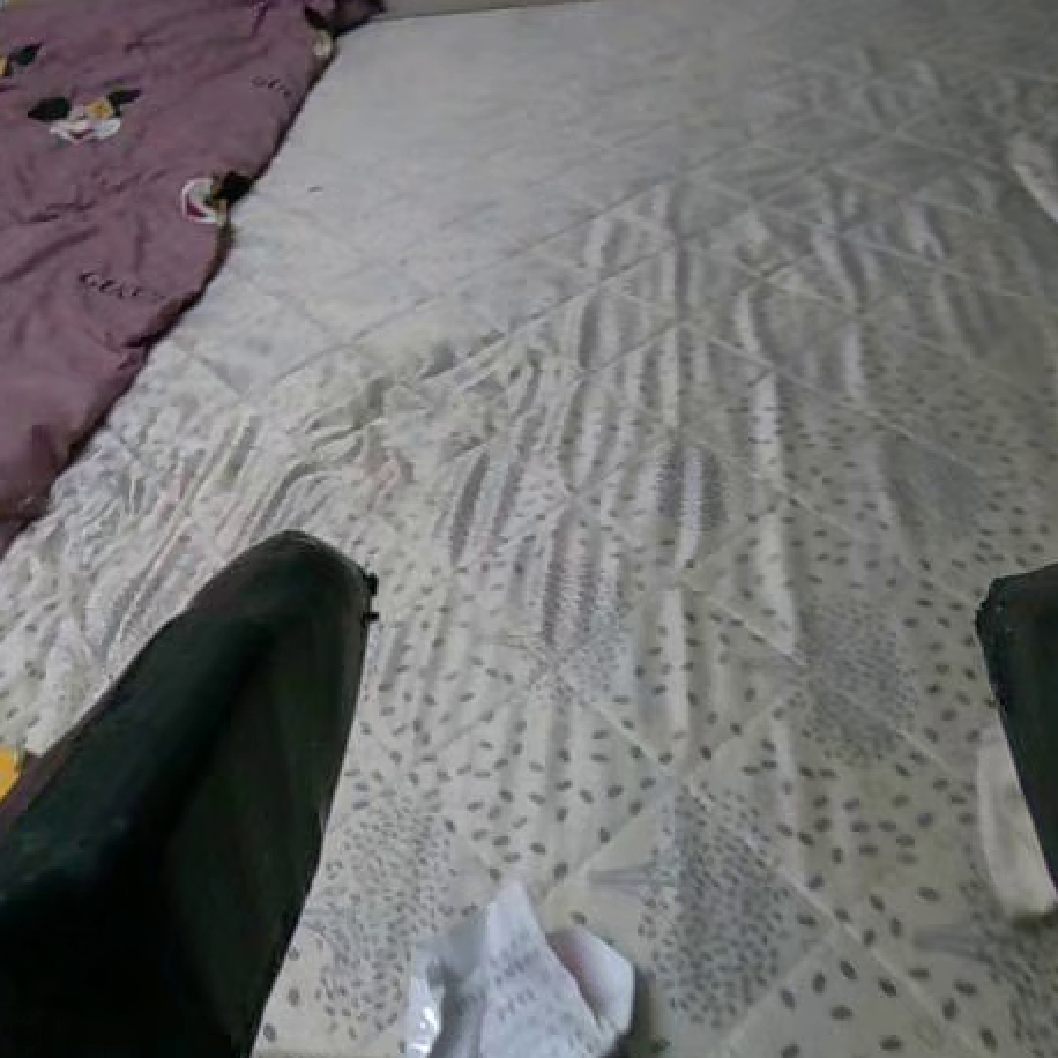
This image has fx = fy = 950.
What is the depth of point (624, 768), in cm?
47.8
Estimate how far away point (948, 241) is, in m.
0.773
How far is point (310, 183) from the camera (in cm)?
98.0
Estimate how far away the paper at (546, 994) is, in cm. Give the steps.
Physical size ≈ 9.3 cm
Edge pixels: (407, 994), (634, 994)
Size in pixels = 634 - 407 = 227 px
Depth = focal length × physical size / size in pixels = 950 × 9.3 / 227 = 38.9 cm
